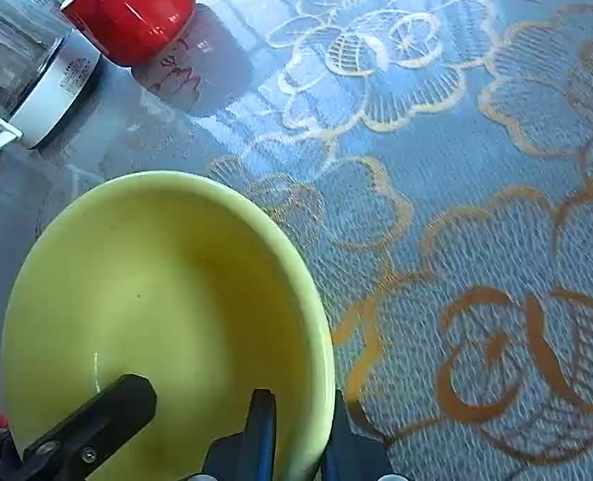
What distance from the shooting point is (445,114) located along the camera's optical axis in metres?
0.147

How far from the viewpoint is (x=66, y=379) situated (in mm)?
132

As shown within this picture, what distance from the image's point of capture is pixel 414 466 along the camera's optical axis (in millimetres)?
102

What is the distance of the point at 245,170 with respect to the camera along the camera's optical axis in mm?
188

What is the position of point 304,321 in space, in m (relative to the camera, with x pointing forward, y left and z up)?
(0.094, -0.002, -0.018)

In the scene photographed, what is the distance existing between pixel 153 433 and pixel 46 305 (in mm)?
59

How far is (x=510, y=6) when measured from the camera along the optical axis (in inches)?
6.02

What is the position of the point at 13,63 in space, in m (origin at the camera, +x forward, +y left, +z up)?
(0.324, 0.272, 0.181)

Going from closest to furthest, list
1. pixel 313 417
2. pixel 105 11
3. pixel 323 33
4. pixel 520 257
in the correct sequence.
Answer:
pixel 313 417 → pixel 520 257 → pixel 323 33 → pixel 105 11

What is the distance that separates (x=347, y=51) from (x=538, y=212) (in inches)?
4.72

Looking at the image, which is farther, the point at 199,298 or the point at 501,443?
the point at 199,298

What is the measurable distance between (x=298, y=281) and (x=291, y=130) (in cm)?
10.4

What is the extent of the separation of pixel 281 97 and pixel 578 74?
0.132 m

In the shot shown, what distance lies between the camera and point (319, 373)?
9.0cm

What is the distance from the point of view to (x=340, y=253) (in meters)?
0.145

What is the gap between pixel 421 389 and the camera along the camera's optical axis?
112mm

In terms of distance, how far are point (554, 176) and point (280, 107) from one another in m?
0.125

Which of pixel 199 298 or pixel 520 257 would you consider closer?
pixel 520 257

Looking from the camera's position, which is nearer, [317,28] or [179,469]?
[179,469]

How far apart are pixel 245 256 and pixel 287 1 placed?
194mm

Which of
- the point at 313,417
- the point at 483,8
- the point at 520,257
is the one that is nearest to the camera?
the point at 313,417

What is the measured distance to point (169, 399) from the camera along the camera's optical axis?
0.451ft

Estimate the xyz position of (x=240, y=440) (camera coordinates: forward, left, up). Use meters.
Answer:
(0.090, 0.013, -0.046)
